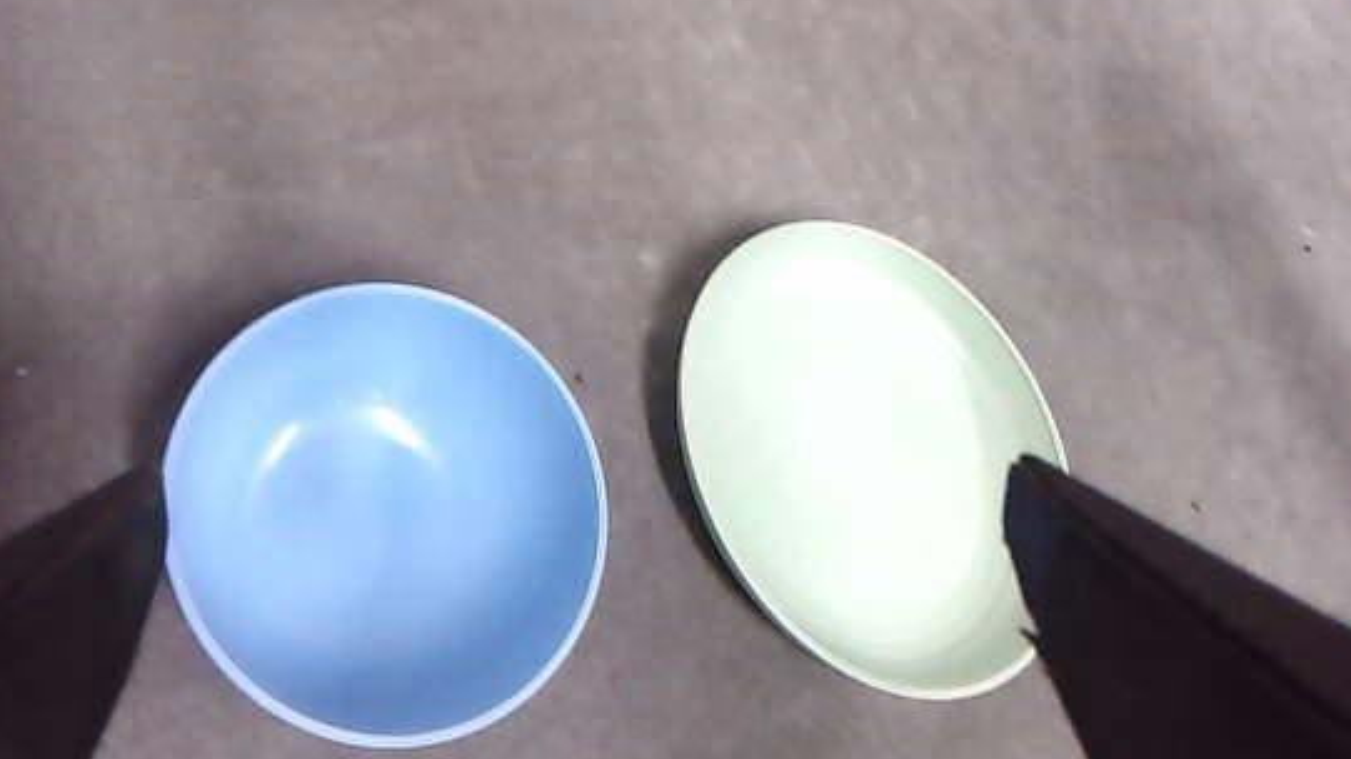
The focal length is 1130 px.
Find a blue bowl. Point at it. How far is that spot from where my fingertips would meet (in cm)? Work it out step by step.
Where the fingertips would meet: pixel (599, 493), depth ≈ 12.3 cm
Blue bowl: pixel (385, 488), depth ≈ 38.8 cm
Ahead = object depth − fingertip depth = 38.8 − 12.3 = 26.5 cm
Right of the fingertips ≈ -7.1 cm
Down from the fingertips ≈ 6.2 cm
Distance = √(ahead² + right² + down²) = √(26.5² + (-7.1)² + 6.2²) = 28.1 cm
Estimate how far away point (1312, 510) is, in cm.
62.0
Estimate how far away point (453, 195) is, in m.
0.460
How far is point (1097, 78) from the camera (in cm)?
71.8
